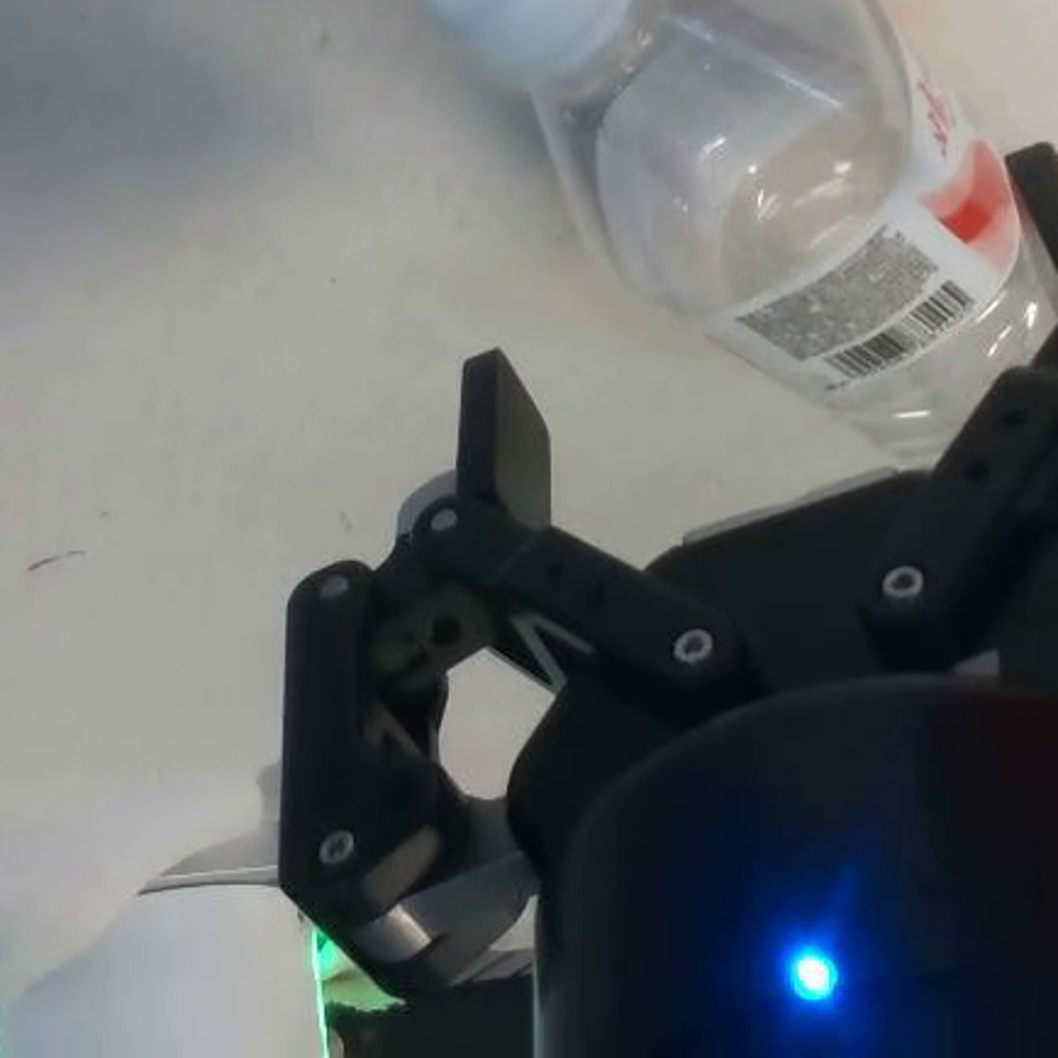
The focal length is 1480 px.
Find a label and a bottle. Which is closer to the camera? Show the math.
Label: pixel (930, 259), depth ≈ 26.9 cm
Bottle: pixel (773, 169), depth ≈ 24.4 cm
Depths: 24.4 < 26.9
Closer to the camera: bottle
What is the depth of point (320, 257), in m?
0.32
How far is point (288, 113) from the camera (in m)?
0.28
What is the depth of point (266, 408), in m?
0.36
